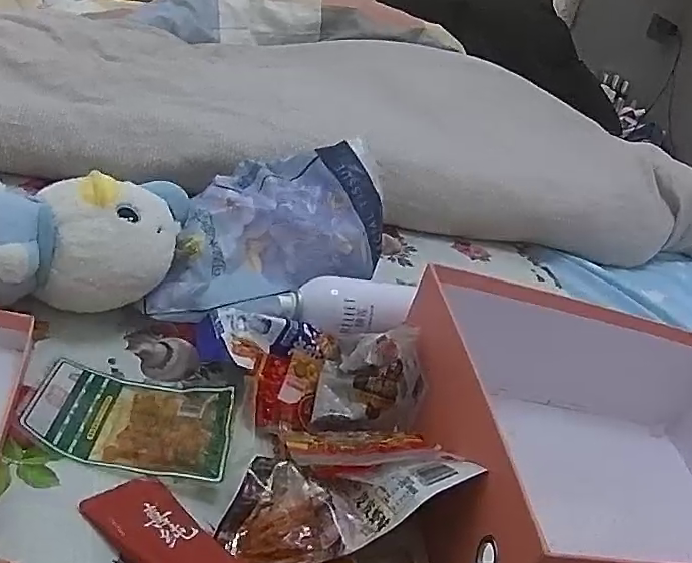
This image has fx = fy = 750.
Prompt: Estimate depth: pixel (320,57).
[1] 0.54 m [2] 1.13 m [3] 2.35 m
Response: 2

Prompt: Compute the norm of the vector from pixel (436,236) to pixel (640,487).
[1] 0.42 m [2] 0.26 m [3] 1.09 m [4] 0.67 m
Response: 1

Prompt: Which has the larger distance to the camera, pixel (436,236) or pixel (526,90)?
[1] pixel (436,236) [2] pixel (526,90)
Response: 2

